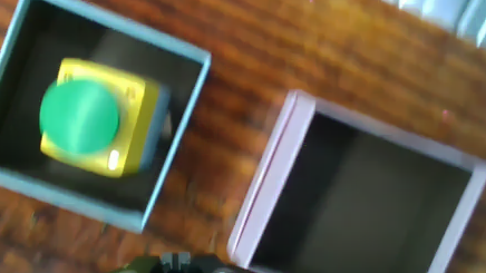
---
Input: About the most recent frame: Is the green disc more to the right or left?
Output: left
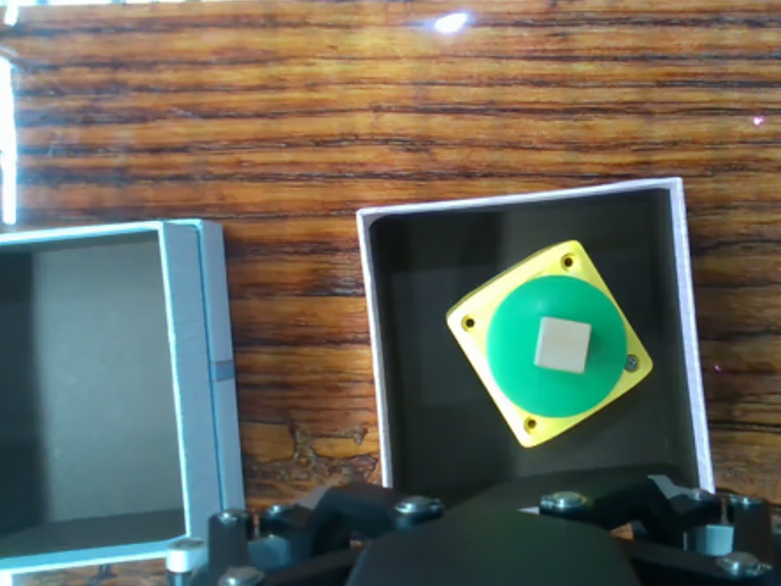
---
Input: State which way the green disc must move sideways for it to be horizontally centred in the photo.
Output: left
